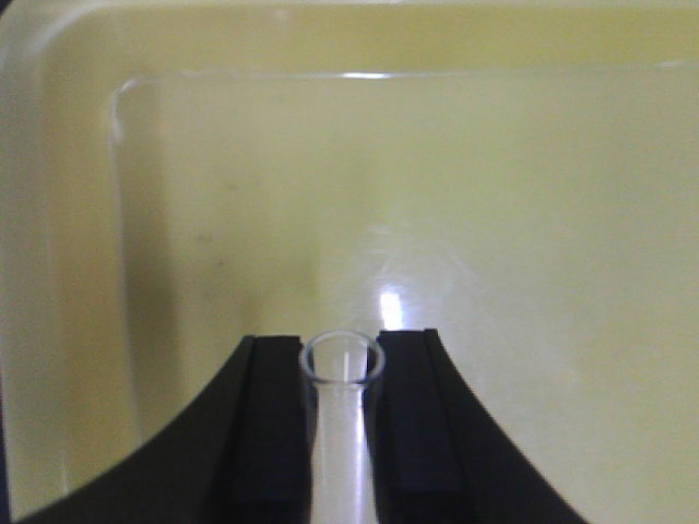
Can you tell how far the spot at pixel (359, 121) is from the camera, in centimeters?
About 18.7 centimeters.
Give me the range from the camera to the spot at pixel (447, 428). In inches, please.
Estimated at 3.1 inches.
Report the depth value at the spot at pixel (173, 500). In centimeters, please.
Estimated at 6.1 centimeters.
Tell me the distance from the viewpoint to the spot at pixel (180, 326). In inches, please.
Roughly 6.8 inches.
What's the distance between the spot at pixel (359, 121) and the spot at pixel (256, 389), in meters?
Somewhere around 0.118 meters.
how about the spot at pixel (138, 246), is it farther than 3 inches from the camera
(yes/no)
Yes.
